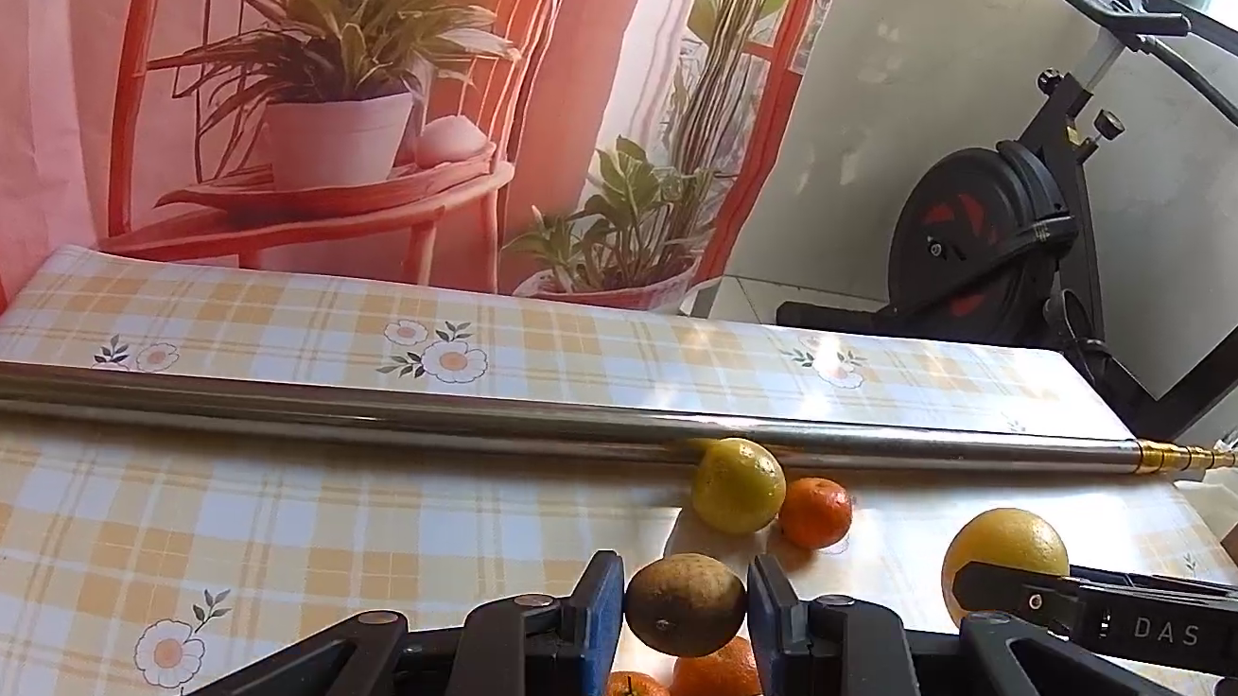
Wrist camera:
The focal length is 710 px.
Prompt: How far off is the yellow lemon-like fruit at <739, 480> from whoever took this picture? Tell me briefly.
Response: About 32.9 cm from the camera.

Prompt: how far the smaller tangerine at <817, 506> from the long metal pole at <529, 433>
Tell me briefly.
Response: They're about 14.6 cm apart.

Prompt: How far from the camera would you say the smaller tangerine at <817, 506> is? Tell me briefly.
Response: The smaller tangerine at <817, 506> sits about 34.7 cm away.

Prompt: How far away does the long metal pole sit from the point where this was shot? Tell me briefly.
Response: 33.7 cm, roughly.

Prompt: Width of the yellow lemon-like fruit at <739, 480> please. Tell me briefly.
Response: I'd say 4.4 cm.

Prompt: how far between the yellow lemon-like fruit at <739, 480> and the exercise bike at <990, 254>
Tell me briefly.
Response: Around 105.4 cm, point to point.

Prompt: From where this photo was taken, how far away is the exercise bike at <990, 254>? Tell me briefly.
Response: I'd say 118.2 cm.

